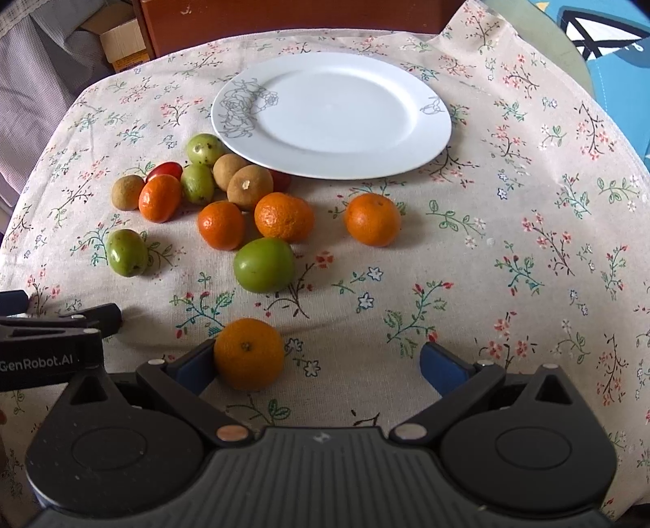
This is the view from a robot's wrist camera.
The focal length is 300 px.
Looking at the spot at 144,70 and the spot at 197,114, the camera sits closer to the spot at 197,114.
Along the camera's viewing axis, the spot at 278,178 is 7.6 inches out.
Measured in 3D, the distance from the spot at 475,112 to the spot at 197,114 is 11.1 inches.
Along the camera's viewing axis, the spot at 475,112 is 10.2 inches out.
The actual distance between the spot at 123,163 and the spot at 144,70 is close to 8.0 inches.
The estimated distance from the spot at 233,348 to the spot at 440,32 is 18.4 inches.
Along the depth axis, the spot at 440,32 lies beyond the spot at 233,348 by 7.0 inches.
